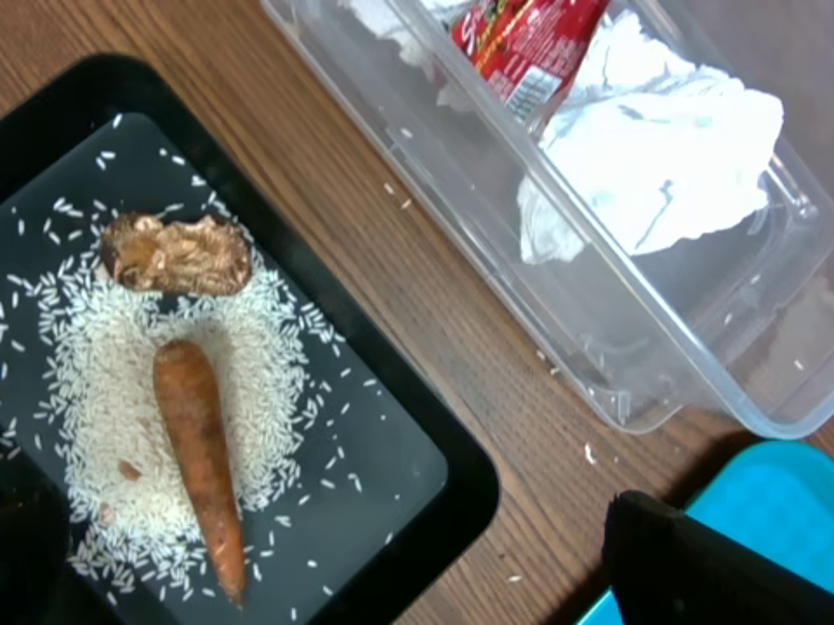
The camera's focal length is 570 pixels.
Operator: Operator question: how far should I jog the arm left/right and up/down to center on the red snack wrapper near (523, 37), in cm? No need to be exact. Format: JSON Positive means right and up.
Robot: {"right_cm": 9, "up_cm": 7}
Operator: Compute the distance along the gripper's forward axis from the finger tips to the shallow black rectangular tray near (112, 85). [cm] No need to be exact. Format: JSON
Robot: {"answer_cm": 21}
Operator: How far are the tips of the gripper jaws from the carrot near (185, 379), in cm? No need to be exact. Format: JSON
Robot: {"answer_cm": 16}
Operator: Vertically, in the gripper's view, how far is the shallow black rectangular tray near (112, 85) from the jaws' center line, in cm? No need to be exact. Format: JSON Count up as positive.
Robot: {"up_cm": 5}
